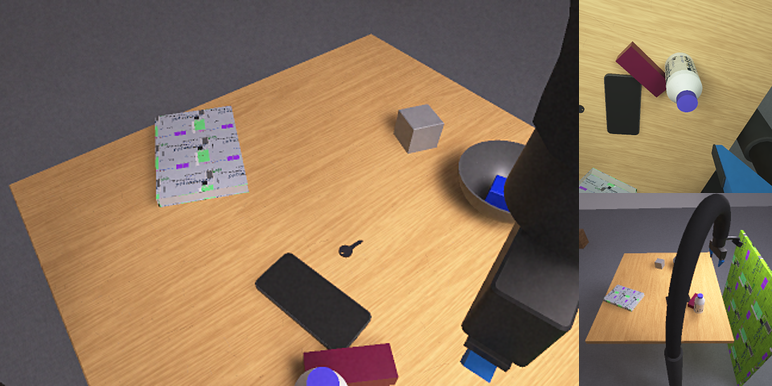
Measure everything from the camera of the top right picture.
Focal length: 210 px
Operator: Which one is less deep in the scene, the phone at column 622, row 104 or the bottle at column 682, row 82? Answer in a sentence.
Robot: Of the phone at column 622, row 104 and the bottle at column 682, row 82, the camera is closer to the bottle.
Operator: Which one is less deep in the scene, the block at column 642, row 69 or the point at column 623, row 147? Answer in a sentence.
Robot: Of the block at column 642, row 69 and the point at column 623, row 147, the camera is closer to the block at column 642, row 69.
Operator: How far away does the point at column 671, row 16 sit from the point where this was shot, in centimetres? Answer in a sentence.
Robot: The point at column 671, row 16 has a depth from the camera of 36.1 cm.
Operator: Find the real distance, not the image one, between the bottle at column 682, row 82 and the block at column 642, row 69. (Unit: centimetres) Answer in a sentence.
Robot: The bottle at column 682, row 82 and the block at column 642, row 69 are 9.9 cm apart.
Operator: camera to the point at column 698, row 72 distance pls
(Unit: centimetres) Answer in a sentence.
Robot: The point at column 698, row 72 sits 42.2 cm from the camera.
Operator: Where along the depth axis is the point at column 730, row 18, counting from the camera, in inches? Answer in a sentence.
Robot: The camera is separated from the point at column 730, row 18 by 14.6 in.
